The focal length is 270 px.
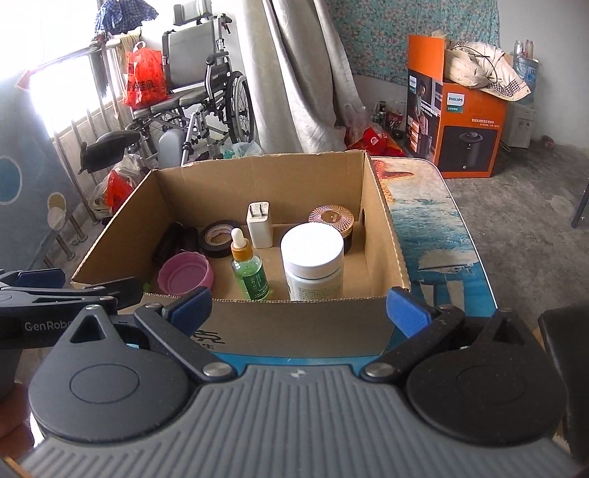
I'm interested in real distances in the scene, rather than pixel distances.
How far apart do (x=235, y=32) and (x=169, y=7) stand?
1.947 feet

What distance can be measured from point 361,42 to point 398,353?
199.9 cm

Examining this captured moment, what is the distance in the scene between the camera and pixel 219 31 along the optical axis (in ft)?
4.472

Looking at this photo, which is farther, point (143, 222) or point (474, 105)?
point (474, 105)

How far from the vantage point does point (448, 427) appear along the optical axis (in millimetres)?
35

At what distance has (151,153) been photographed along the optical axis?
5.013ft

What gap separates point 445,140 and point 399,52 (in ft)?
2.803

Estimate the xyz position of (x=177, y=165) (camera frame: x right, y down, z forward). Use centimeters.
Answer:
(-50.1, -24.9, 103.9)

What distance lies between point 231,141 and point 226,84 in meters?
0.356

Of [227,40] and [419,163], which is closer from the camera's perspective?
[419,163]

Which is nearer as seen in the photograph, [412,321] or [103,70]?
[412,321]

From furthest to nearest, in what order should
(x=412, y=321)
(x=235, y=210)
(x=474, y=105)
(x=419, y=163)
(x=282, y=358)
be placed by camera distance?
(x=474, y=105) → (x=419, y=163) → (x=235, y=210) → (x=282, y=358) → (x=412, y=321)

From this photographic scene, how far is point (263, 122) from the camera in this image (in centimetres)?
129.9

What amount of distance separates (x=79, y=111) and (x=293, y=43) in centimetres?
136.9

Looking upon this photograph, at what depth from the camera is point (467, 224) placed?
1060mm

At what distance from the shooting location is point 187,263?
0.347m

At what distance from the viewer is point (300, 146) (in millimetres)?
1437

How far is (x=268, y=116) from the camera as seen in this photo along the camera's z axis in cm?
128.8

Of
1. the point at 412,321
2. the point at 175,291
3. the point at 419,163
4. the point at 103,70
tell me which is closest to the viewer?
the point at 412,321

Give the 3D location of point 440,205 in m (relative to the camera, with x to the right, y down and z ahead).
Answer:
(0.240, -0.034, 0.426)

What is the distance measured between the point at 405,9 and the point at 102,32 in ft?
6.565

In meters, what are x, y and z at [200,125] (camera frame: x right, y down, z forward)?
(-0.458, -0.463, 1.150)

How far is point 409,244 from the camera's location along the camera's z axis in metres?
0.370
